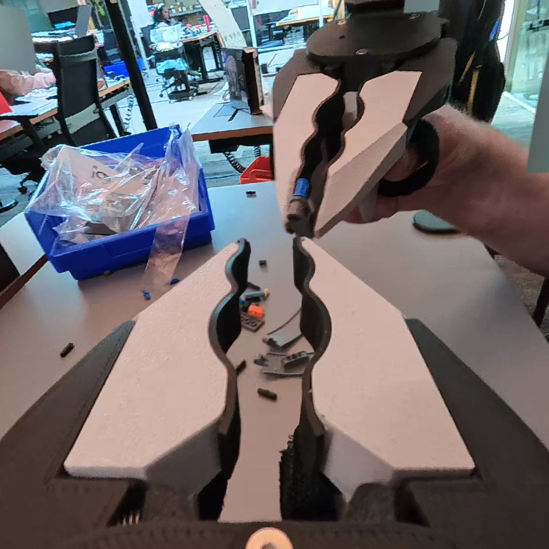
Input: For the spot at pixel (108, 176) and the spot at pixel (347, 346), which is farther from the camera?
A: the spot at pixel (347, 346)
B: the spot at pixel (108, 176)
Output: B: the spot at pixel (108, 176)
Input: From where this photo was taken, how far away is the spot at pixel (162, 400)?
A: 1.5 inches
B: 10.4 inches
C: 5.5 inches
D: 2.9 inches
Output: D: 2.9 inches
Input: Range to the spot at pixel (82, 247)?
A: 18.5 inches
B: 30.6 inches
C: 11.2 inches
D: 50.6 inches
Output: A: 18.5 inches
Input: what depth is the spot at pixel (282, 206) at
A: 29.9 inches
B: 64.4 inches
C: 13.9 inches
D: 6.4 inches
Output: D: 6.4 inches
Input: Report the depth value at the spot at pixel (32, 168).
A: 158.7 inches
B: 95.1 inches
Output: B: 95.1 inches
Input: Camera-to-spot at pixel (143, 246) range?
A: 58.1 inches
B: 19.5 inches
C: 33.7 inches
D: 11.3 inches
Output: B: 19.5 inches
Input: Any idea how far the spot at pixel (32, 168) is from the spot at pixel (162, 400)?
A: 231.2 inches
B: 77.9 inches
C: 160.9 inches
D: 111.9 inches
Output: D: 111.9 inches
